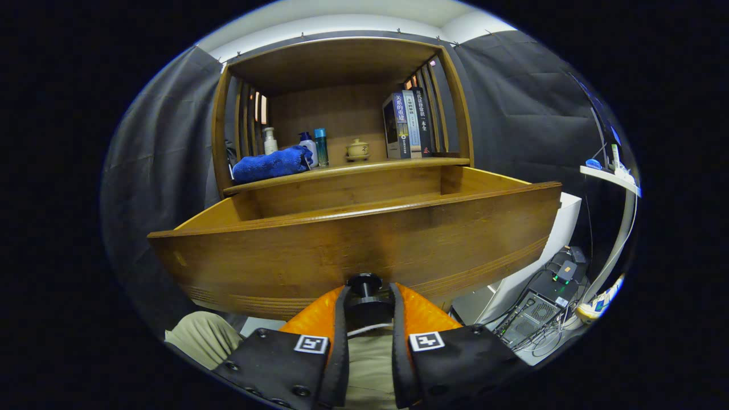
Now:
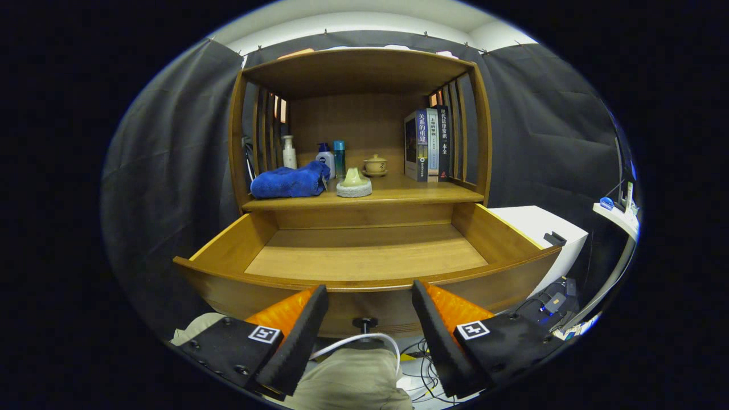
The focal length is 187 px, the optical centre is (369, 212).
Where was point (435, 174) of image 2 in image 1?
[418, 150]
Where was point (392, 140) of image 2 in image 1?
[372, 126]
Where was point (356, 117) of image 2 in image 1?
[335, 107]
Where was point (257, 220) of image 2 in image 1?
[239, 206]
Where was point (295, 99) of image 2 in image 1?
[274, 95]
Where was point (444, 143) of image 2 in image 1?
[423, 121]
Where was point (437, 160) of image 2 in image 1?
[418, 136]
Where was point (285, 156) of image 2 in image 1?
[266, 148]
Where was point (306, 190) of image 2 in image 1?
[289, 167]
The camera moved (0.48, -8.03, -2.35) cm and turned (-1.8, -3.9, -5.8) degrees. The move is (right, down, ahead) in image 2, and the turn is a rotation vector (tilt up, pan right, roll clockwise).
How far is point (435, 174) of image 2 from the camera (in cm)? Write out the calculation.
Same point in image 1: (418, 150)
Lens distortion: too large to triangulate
Depth ≈ 52.3 cm
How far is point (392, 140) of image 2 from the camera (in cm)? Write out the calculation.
Same point in image 1: (372, 126)
Lens distortion: too large to triangulate
Depth ≈ 64.8 cm
